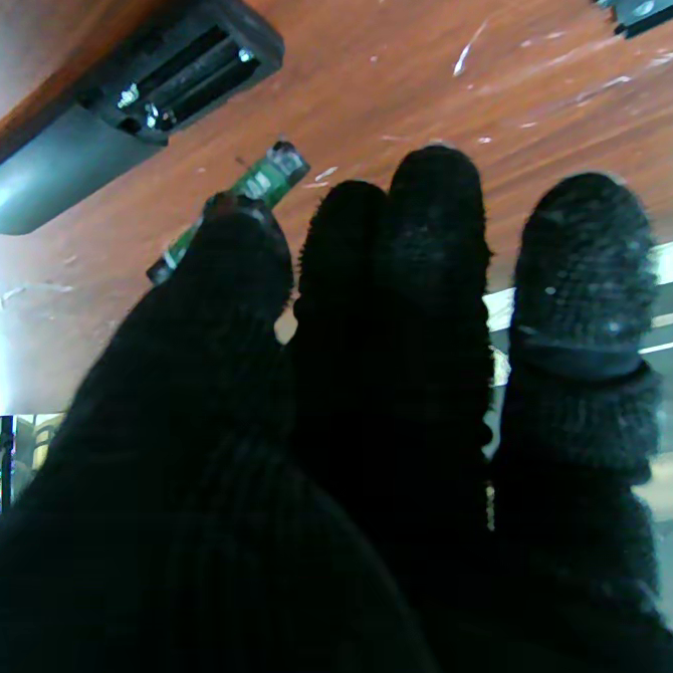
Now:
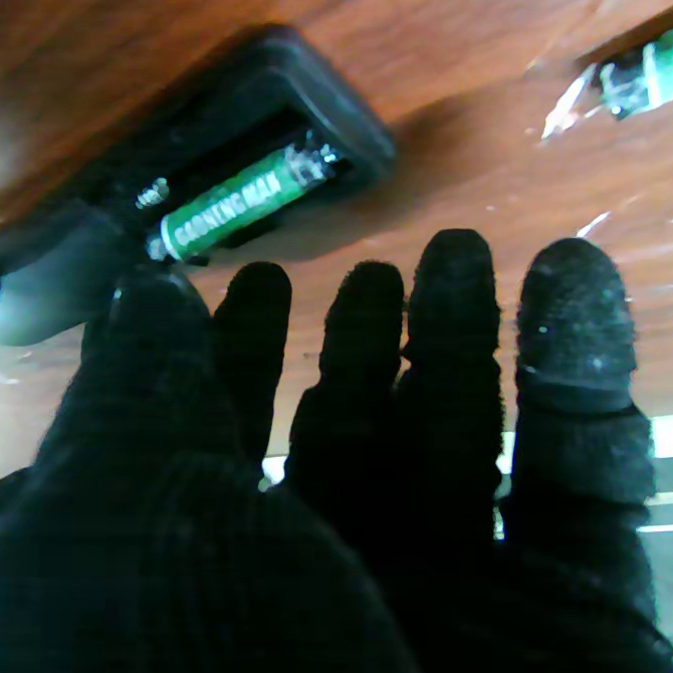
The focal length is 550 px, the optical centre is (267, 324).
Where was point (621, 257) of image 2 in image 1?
[501, 86]
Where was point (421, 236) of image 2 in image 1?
[330, 93]
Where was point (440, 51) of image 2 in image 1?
out of view
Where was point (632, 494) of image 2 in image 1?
on the gripper
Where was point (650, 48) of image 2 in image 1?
out of view
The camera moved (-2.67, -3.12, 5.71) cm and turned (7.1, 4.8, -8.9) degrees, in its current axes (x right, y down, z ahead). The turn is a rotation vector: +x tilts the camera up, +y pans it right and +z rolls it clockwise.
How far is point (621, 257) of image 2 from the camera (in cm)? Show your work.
Match in image 1: (501, 86)
Lens distortion: small
Without the rotation = (501, 86) rotated by (-7.1, -4.8, 8.9) degrees = (467, 201)
Shift in x = 467 − 621 = -154 px
Pixels from centre = 467 − 267 = 200 px
Depth = (focal length × move right − pixels from centre × move ahead) ÷ shift = (550 × (-2.67) − 200 × 5.71) ÷ (-154) = (-1468.5 − 1142) ÷ (-154) = -2610.5 ÷ (-154) = 17.0 cm
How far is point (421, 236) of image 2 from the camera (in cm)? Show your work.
Match in image 1: (330, 93)
Lens distortion: small
Without the rotation = (330, 93) rotated by (-7.1, -4.8, 8.9) degrees = (310, 179)
Shift in x = 310 − 421 = -111 px
Pixels from centre = 310 − 267 = 43 px
Depth = (focal length × move right − pixels from centre × move ahead) ÷ shift = (550 × (-2.67) − 43 × 5.71) ÷ (-111) = (-1468.5 − 245.53) ÷ (-111) = -1714.03 ÷ (-111) = 15.4 cm
